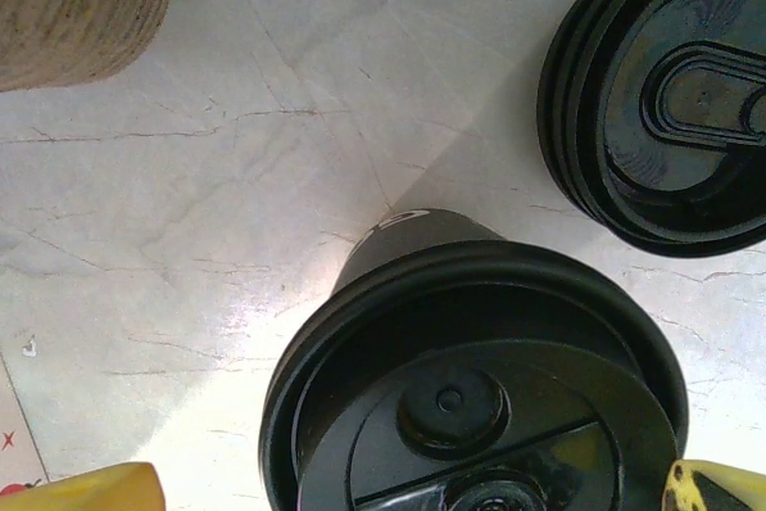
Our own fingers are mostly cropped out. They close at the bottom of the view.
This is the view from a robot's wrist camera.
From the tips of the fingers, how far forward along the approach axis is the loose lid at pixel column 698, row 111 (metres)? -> about 0.094 metres
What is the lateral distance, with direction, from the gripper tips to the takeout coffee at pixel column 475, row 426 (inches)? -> right by 0.5 inches
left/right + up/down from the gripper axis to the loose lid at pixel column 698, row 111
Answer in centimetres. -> right by 8.7 centimetres / up by 5.6 centimetres
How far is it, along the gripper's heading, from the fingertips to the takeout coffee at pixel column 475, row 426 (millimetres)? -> about 7 millimetres
